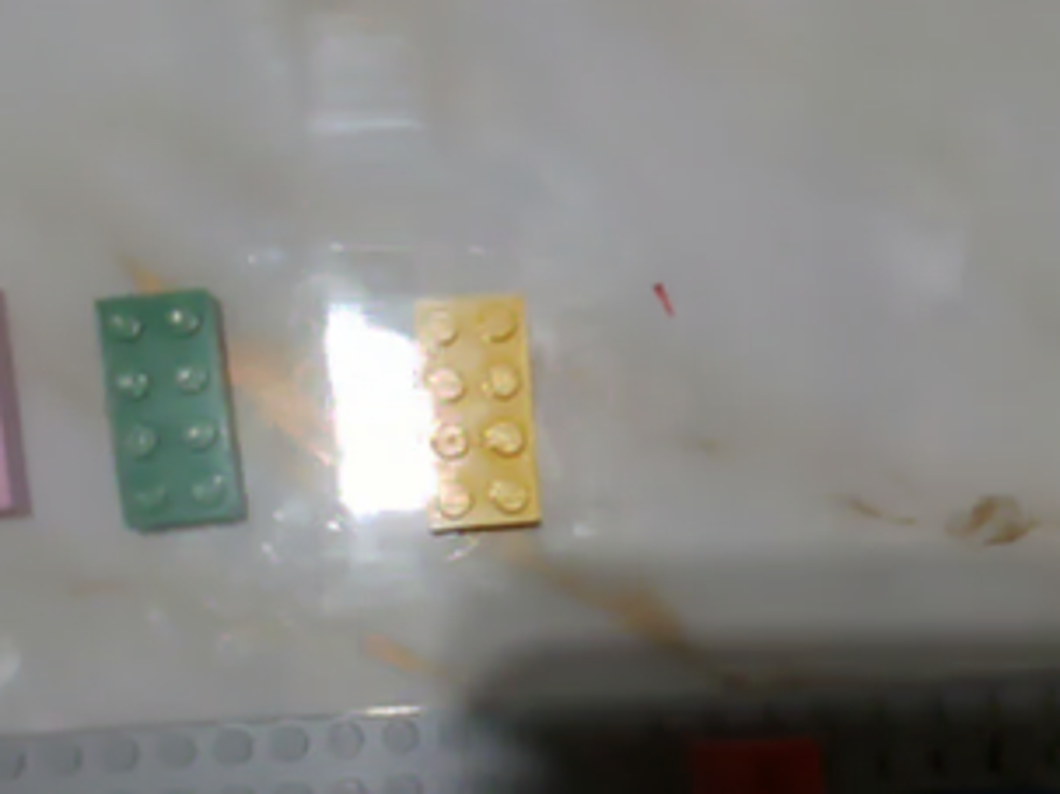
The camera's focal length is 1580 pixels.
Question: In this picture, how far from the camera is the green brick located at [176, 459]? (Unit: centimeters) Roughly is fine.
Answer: approx. 22 cm

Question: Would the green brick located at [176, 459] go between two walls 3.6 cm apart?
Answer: yep

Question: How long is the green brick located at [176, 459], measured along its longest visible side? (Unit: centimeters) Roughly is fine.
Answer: approx. 3 cm

